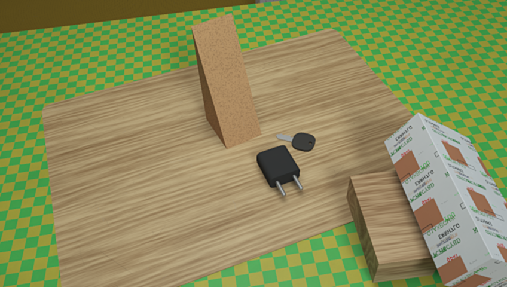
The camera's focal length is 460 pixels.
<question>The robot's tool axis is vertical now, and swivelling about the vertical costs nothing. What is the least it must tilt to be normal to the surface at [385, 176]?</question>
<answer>roughly 0°</answer>
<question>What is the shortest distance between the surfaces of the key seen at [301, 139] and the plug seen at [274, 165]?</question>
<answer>roughly 0.5 in</answer>
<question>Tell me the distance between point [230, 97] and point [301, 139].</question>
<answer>roughly 3.6 in</answer>
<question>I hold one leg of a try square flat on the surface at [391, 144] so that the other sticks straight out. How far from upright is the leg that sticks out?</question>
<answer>roughly 54°</answer>
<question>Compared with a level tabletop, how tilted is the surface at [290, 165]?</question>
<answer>roughly 1°</answer>
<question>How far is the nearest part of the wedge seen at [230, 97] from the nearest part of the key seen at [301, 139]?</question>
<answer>roughly 0.7 in</answer>
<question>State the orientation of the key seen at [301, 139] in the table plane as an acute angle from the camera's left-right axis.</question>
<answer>roughly 20°</answer>
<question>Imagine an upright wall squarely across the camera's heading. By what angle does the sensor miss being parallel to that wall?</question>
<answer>roughly 48°</answer>
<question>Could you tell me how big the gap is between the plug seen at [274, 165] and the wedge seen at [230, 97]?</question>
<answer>roughly 1.4 in</answer>
